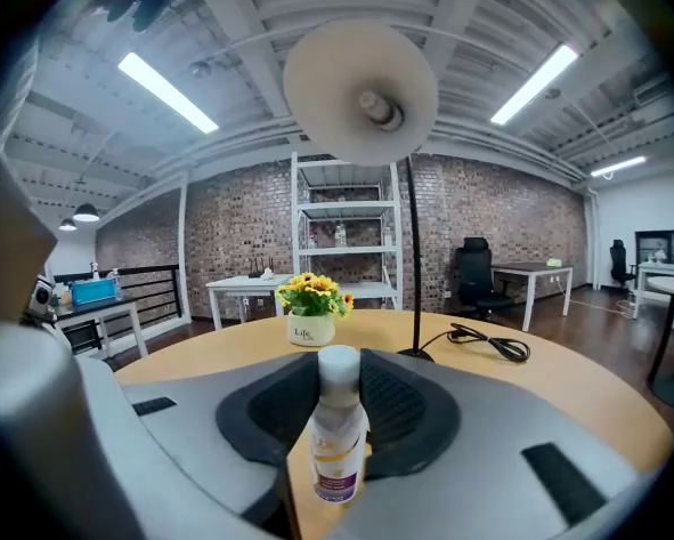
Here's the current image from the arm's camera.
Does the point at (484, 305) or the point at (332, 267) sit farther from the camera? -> the point at (332, 267)
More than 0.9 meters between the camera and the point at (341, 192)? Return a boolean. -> true
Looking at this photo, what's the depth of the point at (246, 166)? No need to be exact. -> roughly 2.2 meters
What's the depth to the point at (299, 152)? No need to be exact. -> roughly 2.1 meters
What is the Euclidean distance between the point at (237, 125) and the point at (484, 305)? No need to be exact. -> roughly 4.0 meters
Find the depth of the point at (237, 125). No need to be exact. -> roughly 1.9 meters
